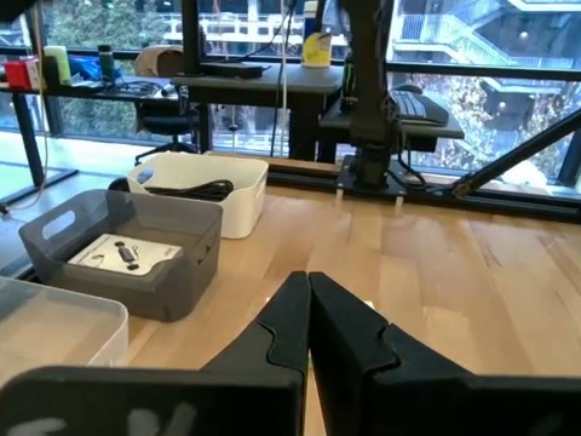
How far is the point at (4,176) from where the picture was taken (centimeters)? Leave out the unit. 309.3
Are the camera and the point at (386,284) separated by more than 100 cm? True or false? False.
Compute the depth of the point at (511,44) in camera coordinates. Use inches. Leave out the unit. 124.8
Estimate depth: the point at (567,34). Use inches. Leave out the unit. 122.3
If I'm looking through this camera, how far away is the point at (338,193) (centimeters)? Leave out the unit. 73.8
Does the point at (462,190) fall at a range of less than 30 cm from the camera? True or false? False.
